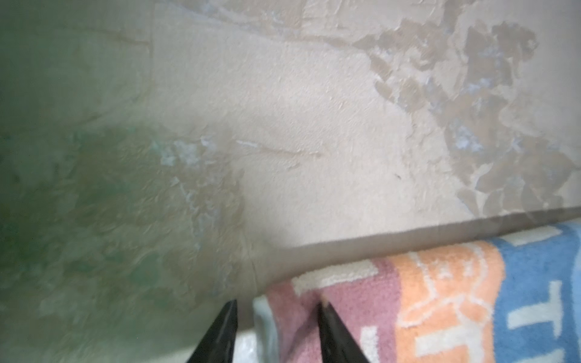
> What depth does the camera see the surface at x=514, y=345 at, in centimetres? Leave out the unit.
12.0
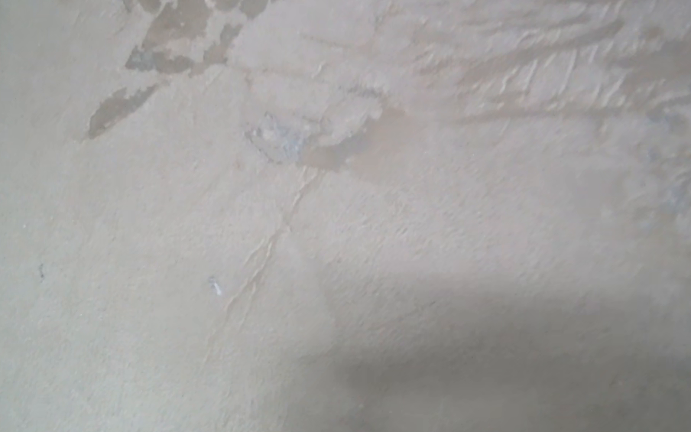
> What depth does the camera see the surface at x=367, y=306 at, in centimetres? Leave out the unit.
13.6
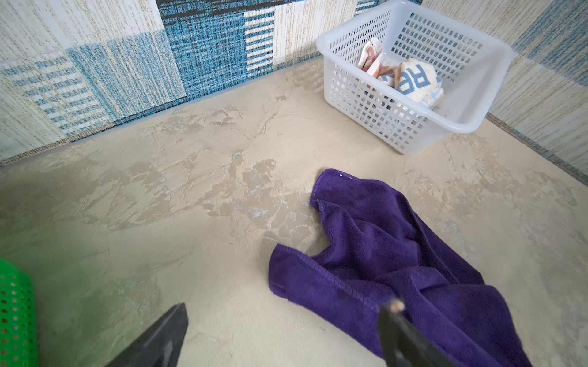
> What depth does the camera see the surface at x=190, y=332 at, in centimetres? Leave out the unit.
21.3
